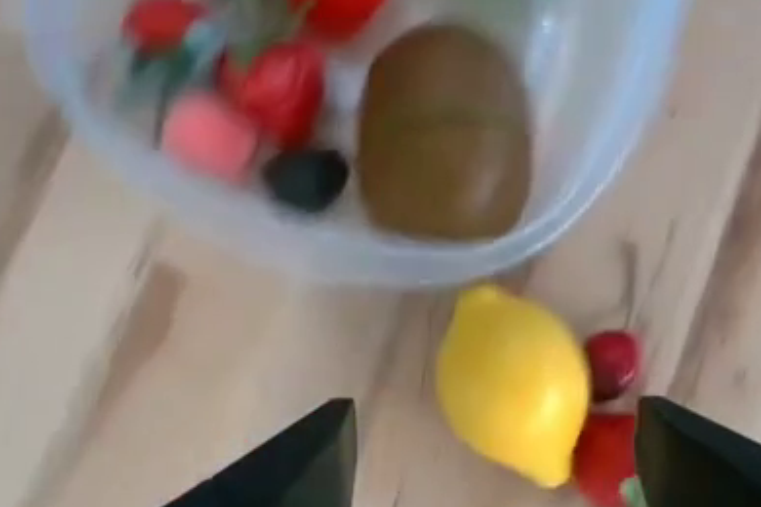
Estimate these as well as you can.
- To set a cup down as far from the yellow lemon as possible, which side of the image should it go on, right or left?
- left
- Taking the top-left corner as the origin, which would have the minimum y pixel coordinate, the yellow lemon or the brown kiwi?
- the brown kiwi
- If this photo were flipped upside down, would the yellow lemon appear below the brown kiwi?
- no
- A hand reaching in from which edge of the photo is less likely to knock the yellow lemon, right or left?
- left
